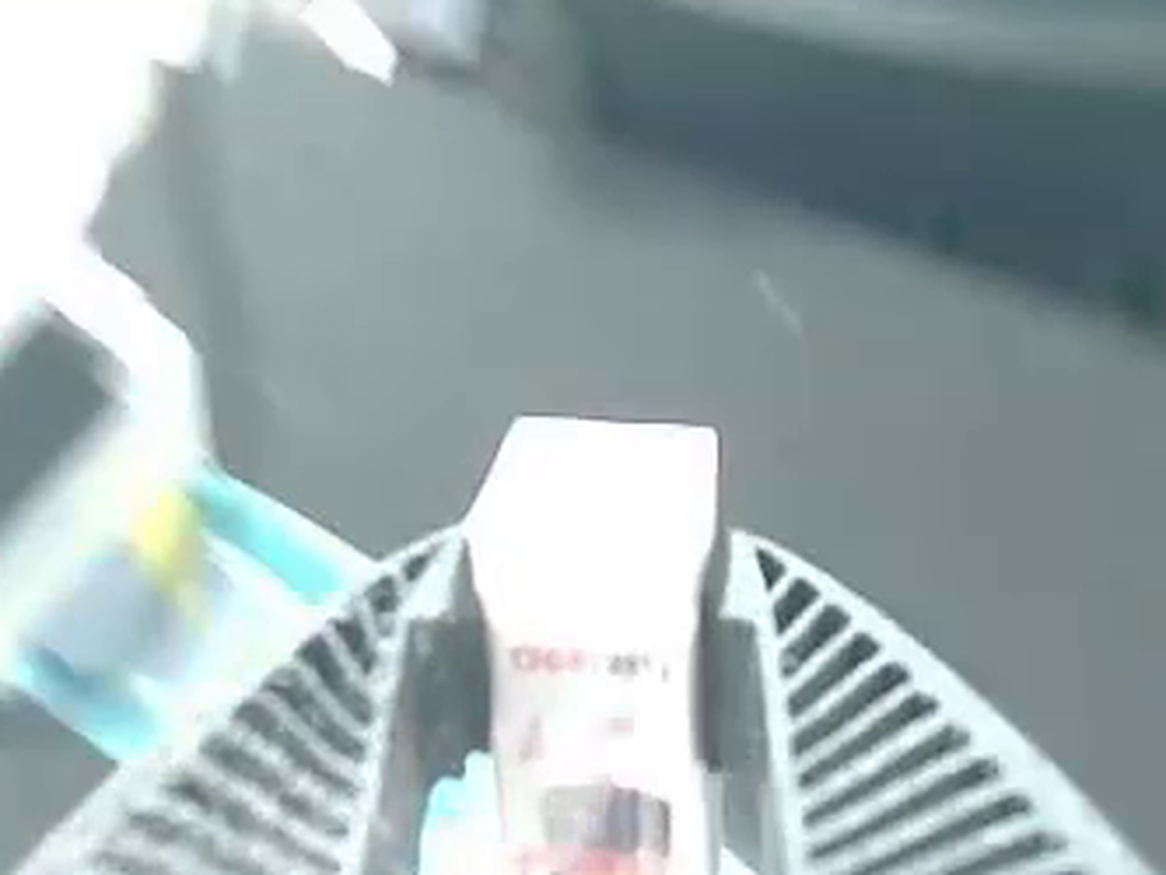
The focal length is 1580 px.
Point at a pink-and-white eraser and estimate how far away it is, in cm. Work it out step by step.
Location: (593, 768)
Edge pixels: (496, 768), (706, 770)
Size in the image = sqrt((706 - 496)**2 + (770 - 768)**2) = 210 px
Actual size ~ 1.7 cm
Distance = focal length * actual size / size in the image = 1580 * 1.7 / 210 = 12.8 cm
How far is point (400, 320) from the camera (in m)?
0.53
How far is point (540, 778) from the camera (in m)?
0.13
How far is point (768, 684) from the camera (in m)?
0.11
